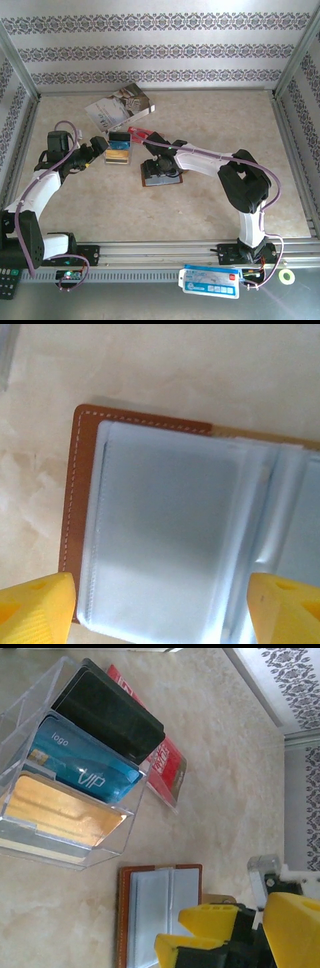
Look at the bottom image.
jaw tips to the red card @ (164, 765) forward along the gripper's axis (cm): 25.1
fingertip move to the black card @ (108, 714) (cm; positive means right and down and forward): (-0.8, -3.9, +13.1)
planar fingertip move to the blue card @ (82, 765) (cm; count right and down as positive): (-2.5, -0.8)
